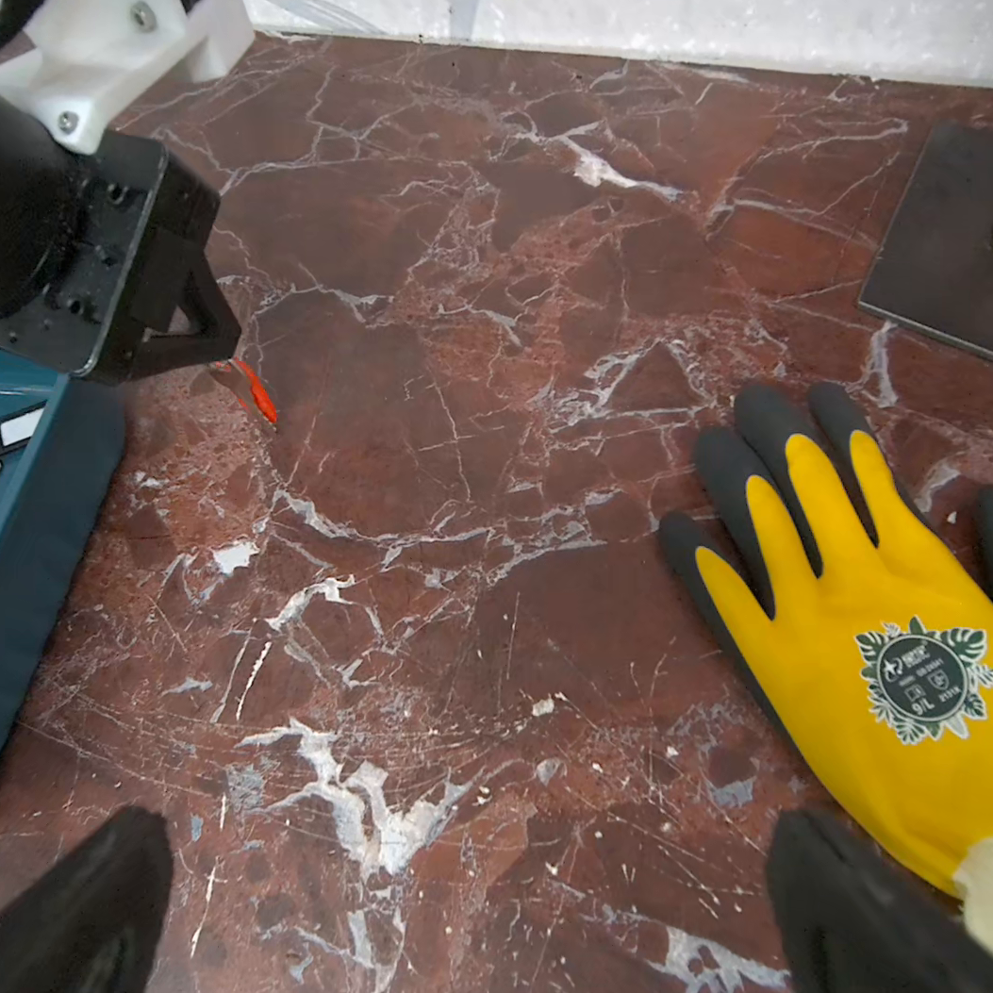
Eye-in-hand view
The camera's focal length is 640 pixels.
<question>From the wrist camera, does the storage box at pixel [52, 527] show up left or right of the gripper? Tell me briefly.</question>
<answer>Left.</answer>
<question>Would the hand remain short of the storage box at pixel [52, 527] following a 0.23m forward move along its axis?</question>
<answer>no</answer>
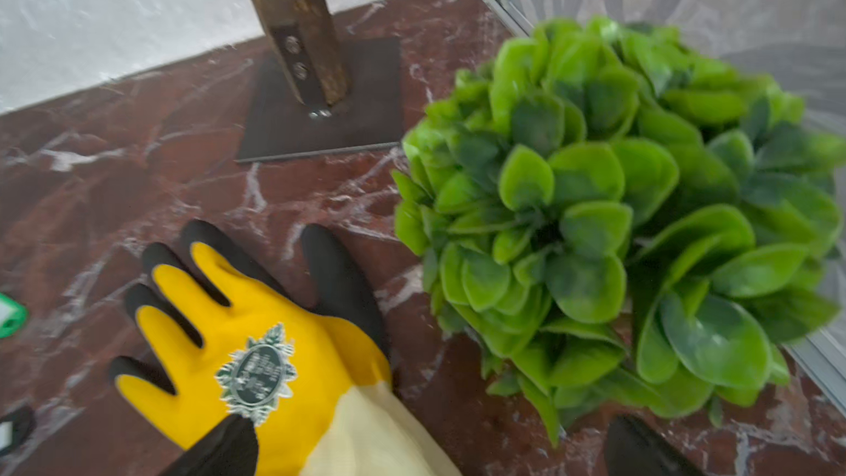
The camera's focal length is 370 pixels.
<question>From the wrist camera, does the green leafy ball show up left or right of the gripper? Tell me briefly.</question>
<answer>Right.</answer>
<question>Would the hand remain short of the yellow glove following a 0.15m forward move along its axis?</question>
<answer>no</answer>
